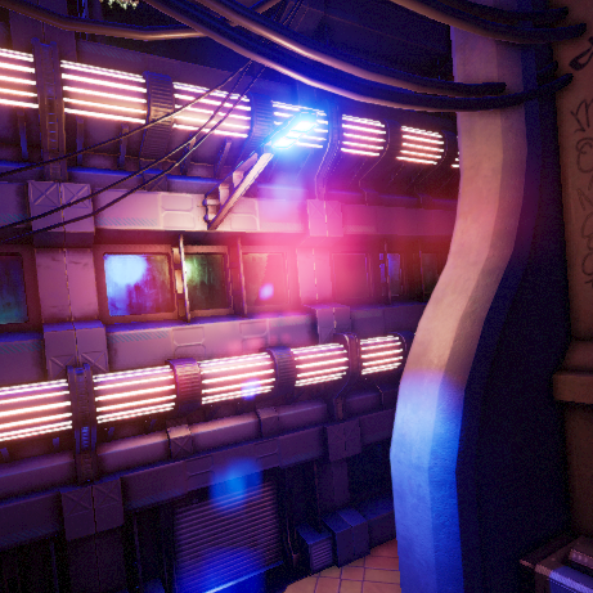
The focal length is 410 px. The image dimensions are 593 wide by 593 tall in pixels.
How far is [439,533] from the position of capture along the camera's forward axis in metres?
5.60

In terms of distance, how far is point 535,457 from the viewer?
705cm

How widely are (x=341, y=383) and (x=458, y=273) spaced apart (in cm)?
316

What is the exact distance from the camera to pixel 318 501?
846cm

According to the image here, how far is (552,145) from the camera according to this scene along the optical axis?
314 inches

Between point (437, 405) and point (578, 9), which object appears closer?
point (437, 405)

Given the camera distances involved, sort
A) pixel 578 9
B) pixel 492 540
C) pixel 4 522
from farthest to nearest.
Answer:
pixel 578 9, pixel 492 540, pixel 4 522

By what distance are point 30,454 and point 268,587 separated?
5201 millimetres

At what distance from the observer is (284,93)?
877 centimetres

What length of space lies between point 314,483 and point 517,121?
7.49 metres

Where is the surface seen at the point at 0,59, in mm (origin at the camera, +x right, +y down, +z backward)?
(-4044, -3192, -5564)

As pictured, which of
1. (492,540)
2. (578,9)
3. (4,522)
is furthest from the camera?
(578,9)

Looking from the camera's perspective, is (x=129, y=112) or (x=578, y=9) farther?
(x=578, y=9)

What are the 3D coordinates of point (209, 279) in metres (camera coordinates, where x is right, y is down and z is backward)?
(-1.79, -0.30, -8.21)

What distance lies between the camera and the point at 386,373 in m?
9.63

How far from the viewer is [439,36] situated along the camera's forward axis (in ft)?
38.0

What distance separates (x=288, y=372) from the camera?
7.46 meters

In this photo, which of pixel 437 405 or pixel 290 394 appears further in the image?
pixel 290 394

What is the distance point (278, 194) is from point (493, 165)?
3894mm

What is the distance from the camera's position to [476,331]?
6.14 meters

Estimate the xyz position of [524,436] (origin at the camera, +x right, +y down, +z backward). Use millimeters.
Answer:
(3687, 2333, -6920)

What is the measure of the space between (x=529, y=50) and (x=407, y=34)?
4.51 metres

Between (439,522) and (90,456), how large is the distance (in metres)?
5.29
